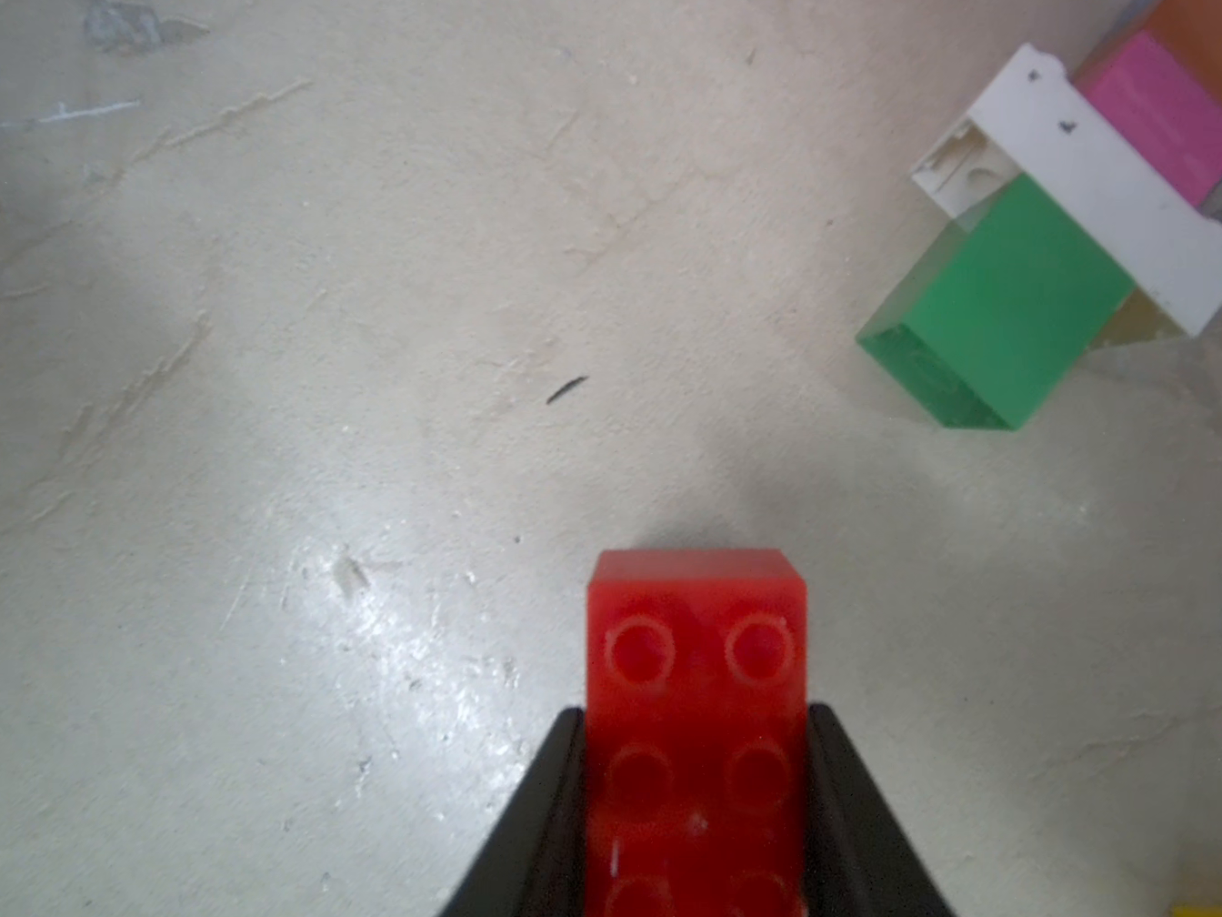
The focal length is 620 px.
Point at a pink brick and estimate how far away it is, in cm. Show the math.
Location: (1141, 90)
Edge pixels: (1134, 146), (1199, 83)
Size in pixels = √((1199 − 1134)² + (146 − 83)²) = 91 px
Real size ≈ 1.9 cm
Depth = focal length × real size / size in pixels = 620 × 1.9 / 91 = 12.9 cm
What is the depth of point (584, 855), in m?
0.085
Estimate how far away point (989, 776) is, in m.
0.154
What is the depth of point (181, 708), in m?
0.142
